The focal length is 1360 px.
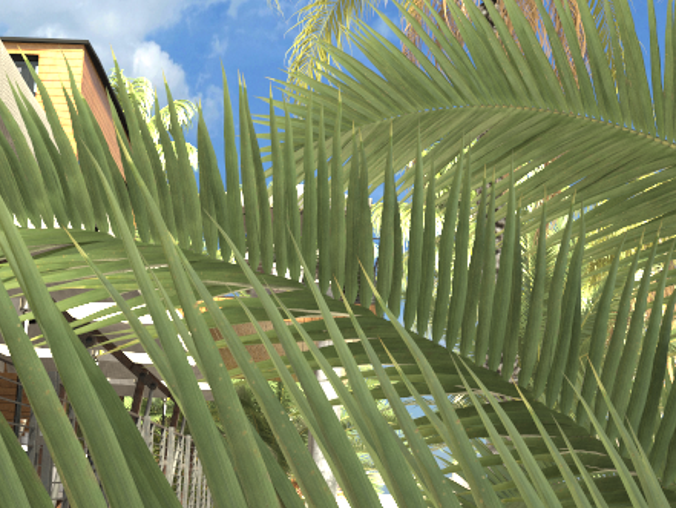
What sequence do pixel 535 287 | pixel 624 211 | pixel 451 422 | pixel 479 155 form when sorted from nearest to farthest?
pixel 451 422 < pixel 535 287 < pixel 624 211 < pixel 479 155

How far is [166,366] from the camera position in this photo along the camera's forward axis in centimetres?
76

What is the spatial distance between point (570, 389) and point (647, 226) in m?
0.70

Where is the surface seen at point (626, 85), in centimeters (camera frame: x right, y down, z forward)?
(48, -29, 238)

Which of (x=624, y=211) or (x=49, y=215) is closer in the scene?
(x=49, y=215)

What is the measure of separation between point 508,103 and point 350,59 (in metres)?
0.41

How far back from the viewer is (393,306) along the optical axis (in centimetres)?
157

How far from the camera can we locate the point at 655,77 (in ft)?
7.69

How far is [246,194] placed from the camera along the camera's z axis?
1.65 metres

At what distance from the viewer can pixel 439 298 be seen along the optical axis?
1.58 m

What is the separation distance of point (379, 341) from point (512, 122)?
45.6 inches

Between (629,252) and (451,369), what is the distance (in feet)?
79.4

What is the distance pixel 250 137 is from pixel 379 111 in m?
1.17

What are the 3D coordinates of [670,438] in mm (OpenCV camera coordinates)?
(347, 194, 1485)

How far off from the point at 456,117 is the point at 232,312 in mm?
1306

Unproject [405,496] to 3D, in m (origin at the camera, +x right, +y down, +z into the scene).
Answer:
(0.04, 0.13, 0.75)

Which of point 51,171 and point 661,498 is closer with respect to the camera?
point 661,498

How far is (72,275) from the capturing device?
146cm

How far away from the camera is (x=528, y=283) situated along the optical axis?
1835 cm

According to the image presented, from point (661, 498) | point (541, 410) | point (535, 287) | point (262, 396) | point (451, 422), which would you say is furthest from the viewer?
point (535, 287)

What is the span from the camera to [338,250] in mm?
1605

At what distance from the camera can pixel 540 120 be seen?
2.50 meters

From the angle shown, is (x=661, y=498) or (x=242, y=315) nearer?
(x=661, y=498)
